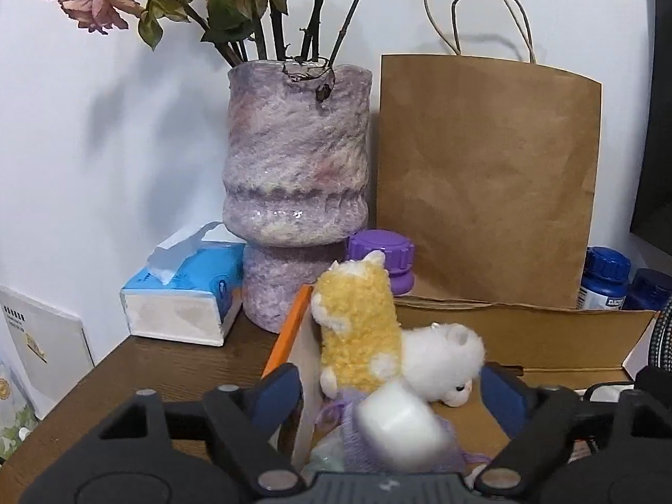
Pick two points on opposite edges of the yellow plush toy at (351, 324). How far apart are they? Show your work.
Actual span ≈ 5.0 cm
Edge pixels: (322, 330), (396, 317)
Span in pixels = √((396 − 322)² + (330 − 317)²) = 75 px
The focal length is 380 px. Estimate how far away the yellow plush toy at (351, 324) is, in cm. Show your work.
Depth = focal length × actual span ÷ span in pixels = 380 × 5.0 ÷ 75 = 25.3 cm
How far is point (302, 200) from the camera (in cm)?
28.3
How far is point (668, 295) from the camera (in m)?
0.328
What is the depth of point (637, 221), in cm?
35.5
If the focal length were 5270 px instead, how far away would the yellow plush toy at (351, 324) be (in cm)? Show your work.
Depth = focal length × actual span ÷ span in pixels = 5270 × 5.0 ÷ 75 = 351.3 cm
